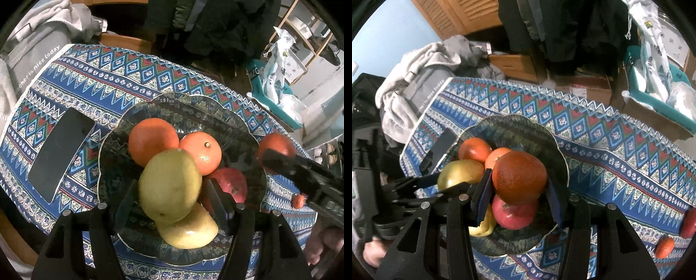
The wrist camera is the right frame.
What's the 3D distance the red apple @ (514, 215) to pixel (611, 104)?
approx. 55.5 cm
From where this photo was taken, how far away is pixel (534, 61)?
approx. 62.3 cm
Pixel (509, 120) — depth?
approx. 28.2 cm
